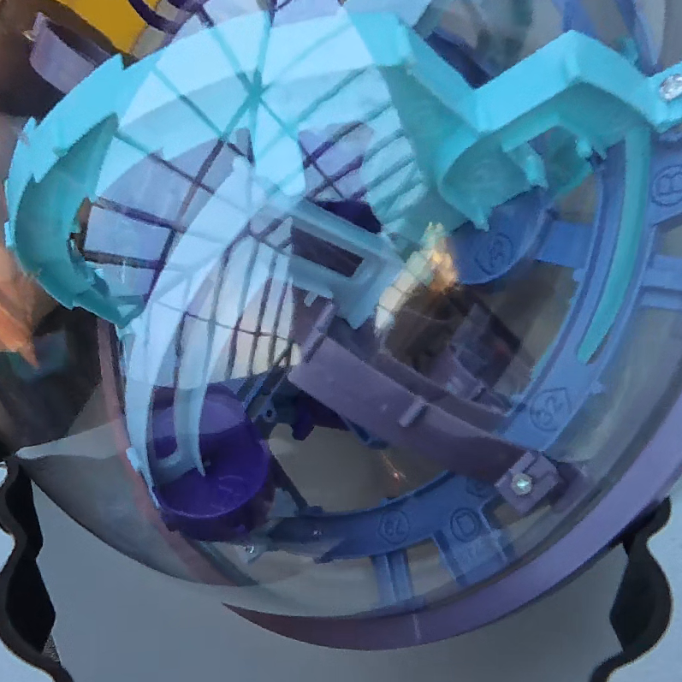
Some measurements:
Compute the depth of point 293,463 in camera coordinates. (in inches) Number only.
4.2
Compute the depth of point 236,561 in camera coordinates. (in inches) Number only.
4.4
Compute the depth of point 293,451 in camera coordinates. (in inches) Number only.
4.2
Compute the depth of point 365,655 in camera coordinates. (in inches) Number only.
8.4
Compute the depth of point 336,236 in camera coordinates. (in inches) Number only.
4.0
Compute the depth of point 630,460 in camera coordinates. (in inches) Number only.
4.1
